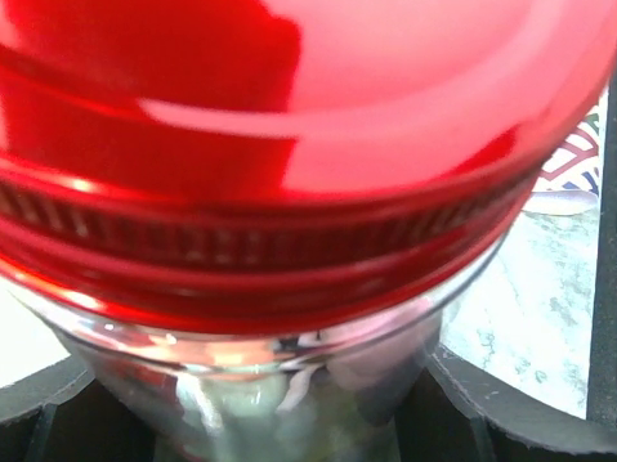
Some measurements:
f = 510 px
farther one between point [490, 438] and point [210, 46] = point [490, 438]
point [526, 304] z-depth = 16.0cm
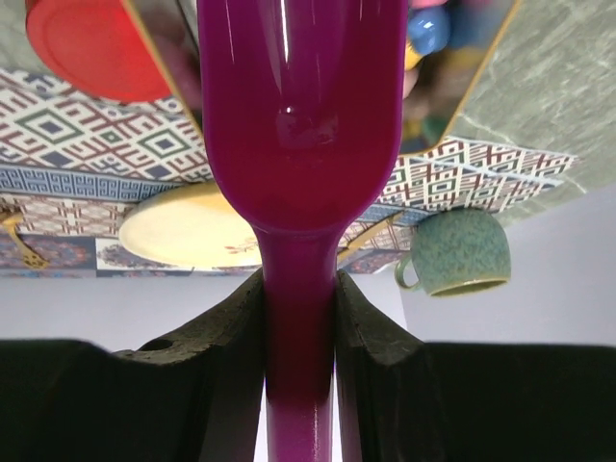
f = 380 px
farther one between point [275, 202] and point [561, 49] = point [561, 49]
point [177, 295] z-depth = 55.1cm
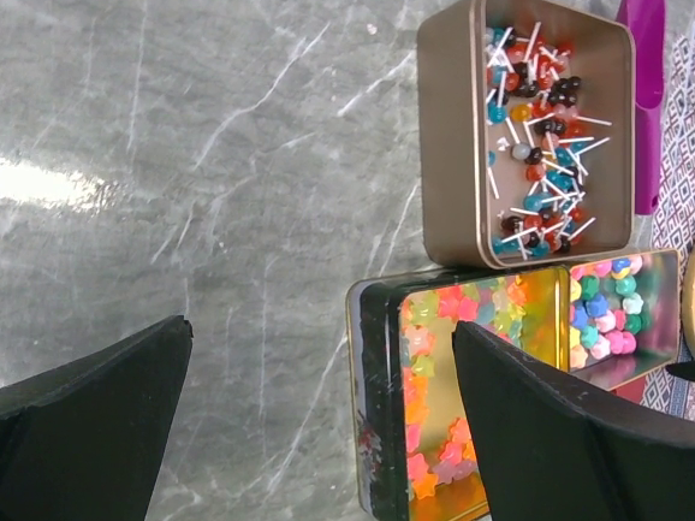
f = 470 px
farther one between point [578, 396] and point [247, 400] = point [247, 400]
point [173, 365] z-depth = 13.3cm
